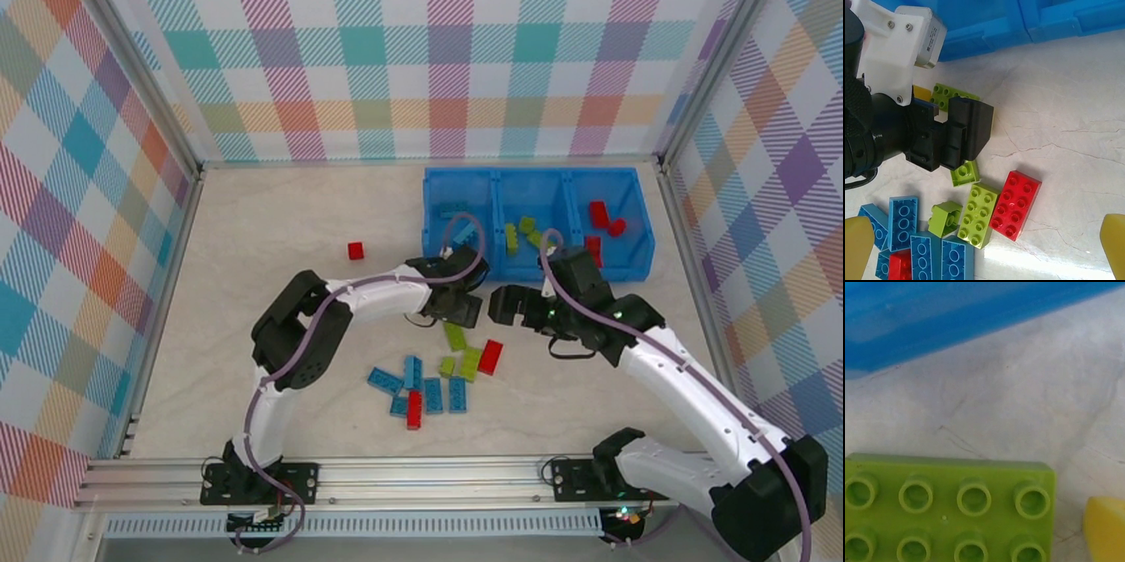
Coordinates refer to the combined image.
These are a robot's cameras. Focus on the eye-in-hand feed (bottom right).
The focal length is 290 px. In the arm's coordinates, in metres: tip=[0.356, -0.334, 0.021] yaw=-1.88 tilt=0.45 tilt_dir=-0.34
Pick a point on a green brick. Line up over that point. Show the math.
Green brick: at (947, 513)
Going straight down, the gripper lands at: (953, 512)
Error right in the image ≈ -0.003 m
Error up in the image ≈ 0.002 m
Image right, in the arm's axes = (cos(yaw), sin(yaw)) = (cos(-1.88), sin(-1.88)) = (-0.304, -0.953)
Image up, in the arm's axes = (-sin(yaw), cos(yaw)) = (0.953, -0.304)
Move = error right × image right + error up × image up = -0.003 × (-0.304, -0.953) + 0.002 × (0.953, -0.304) = (0.003, 0.002) m
New position = tip + move = (0.356, -0.334) + (0.003, 0.002) = (0.359, -0.332) m
Length of the move = √(0.003² + 0.002²) = 0.004 m
Lined up already (within 0.02 m)? 0.004 < 0.02, so yes
